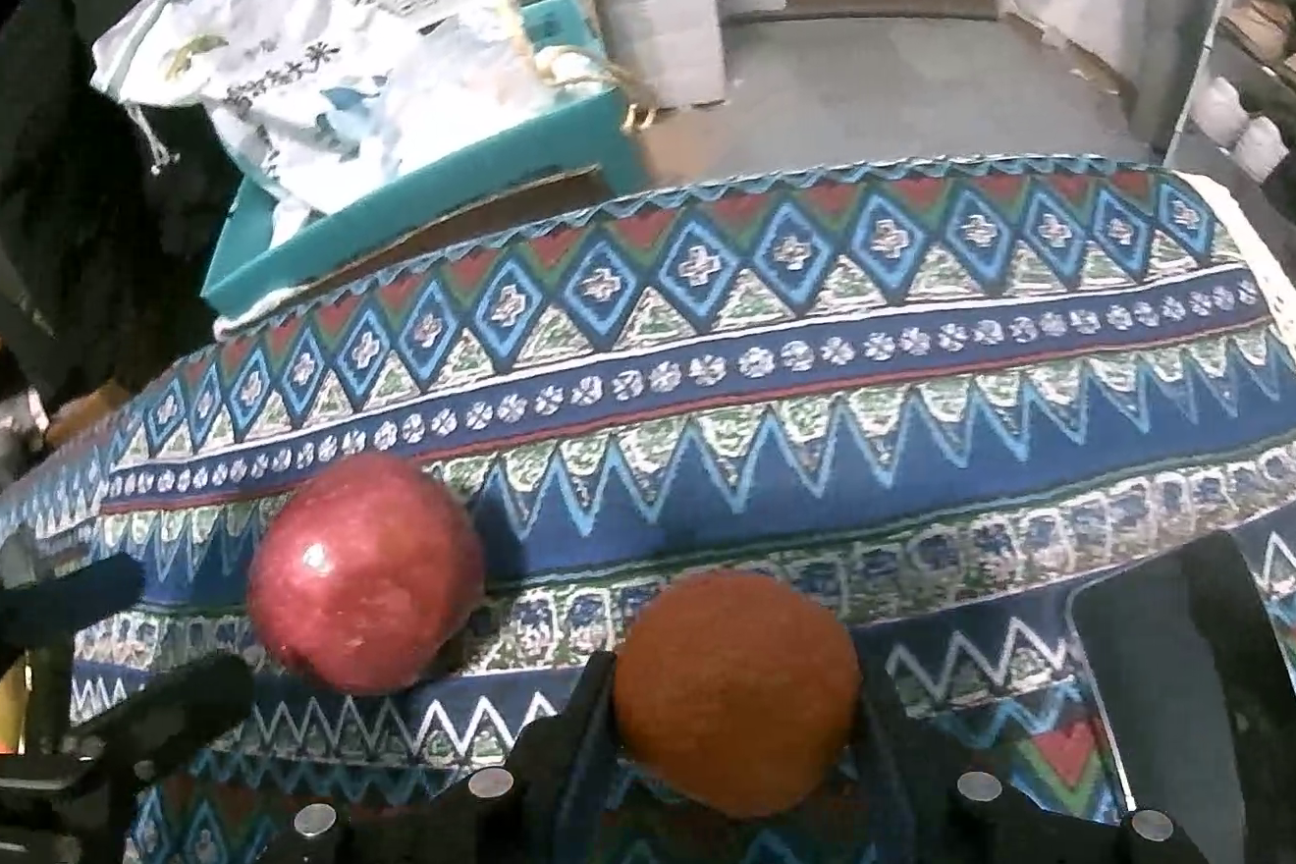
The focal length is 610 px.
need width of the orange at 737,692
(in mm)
42
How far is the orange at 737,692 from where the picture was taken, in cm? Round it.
9
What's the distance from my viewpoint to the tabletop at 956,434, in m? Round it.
0.19
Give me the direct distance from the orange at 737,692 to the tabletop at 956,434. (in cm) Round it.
13
